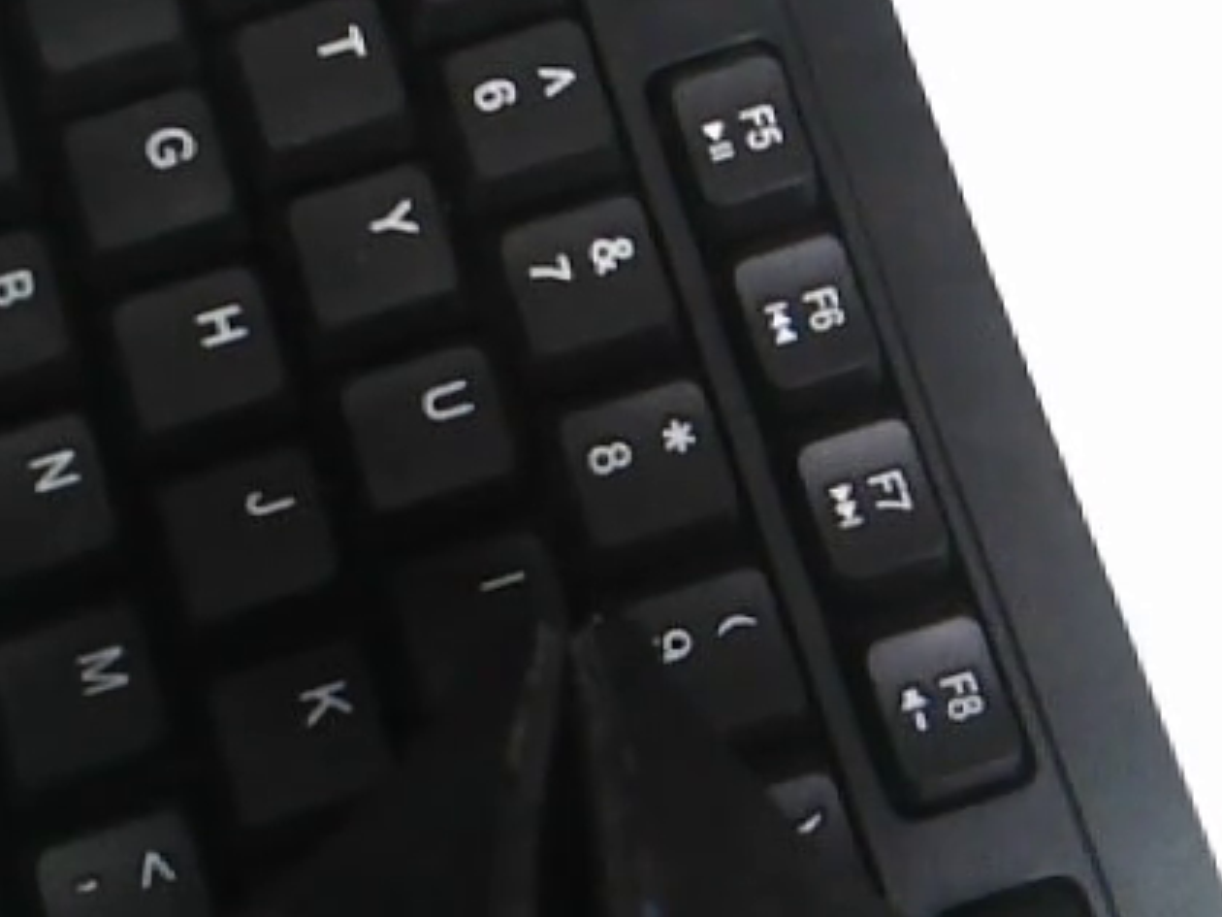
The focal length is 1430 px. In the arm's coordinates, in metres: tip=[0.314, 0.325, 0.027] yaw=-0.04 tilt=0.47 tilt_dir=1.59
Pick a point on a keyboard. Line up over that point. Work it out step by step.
Keyboard: pixel (251, 231)
Going straight down, the gripper lands at: (562, 780)
Error right in the image ≈ -0.032 m
Error up in the image ≈ 0.052 m
Image right, in the arm's axes = (cos(yaw), sin(yaw)) = (cos(-0.04), sin(-0.04)) = (0.999, -0.040)
Image up, in the arm's axes = (-sin(yaw), cos(yaw)) = (0.040, 0.999)
Move = error right · image right + error up · image up = -0.032 · (0.999, -0.040) + 0.052 · (0.040, 0.999) = (-0.030, 0.053) m
New position = tip + move = (0.314, 0.325) + (-0.030, 0.053) = (0.284, 0.378) m
Distance to move = √((-0.030)² + 0.053²) = 0.061 m
Lined up before moving (within 0.02 m)? 0.061 ≥ 0.02, so no
